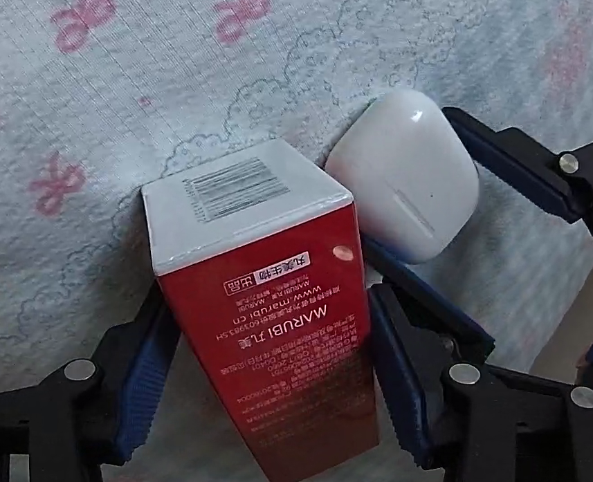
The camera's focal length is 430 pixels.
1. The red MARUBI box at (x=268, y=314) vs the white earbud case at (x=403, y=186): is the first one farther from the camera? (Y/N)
N
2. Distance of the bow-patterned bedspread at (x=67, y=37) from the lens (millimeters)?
71
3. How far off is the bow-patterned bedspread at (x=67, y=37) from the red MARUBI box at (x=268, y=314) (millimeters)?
71
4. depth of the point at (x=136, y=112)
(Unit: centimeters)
9
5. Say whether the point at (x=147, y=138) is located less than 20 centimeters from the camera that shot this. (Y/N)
Y
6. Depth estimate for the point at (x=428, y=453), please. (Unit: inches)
3
